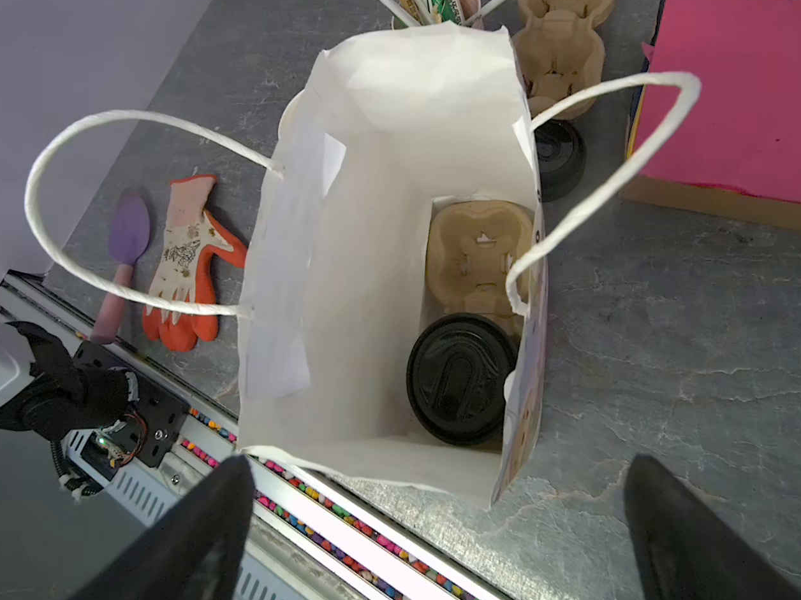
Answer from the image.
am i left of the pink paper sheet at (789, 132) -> yes
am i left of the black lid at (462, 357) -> yes
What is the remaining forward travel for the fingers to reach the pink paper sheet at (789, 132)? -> 31.8 centimetres
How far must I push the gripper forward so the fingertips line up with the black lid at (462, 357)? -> 18.8 centimetres
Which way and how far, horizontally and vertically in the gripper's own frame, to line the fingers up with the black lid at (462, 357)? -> right 1.9 centimetres and down 12.9 centimetres
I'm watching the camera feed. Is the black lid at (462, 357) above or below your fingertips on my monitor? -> above
